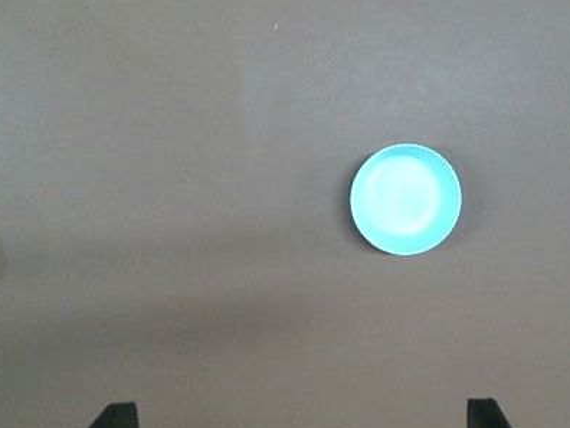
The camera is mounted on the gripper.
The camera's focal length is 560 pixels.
Q: Distance of pixel (184, 206) from the lens, in m? Tell me briefly.
A: 0.651 meters from the camera.
Q: So how far away from us is pixel (246, 307) in this picture, in m? Tell me briefly.
A: 0.661 meters.
Q: I want to know how far pixel (518, 342) is from the camera. Report lengths in m. Tell me briefly.
A: Depth: 0.639 meters.
Q: For this image, is pixel (45, 388) less than 0.4 meters away from the camera? Return a boolean.
A: False
Q: distance camera pixel (59, 376)
Report lengths in m. Tell me briefly.
A: 0.693 meters or so.
Q: What's the depth to pixel (79, 13), in m? Answer in a sentence.
A: It's roughly 0.632 meters from the lens.
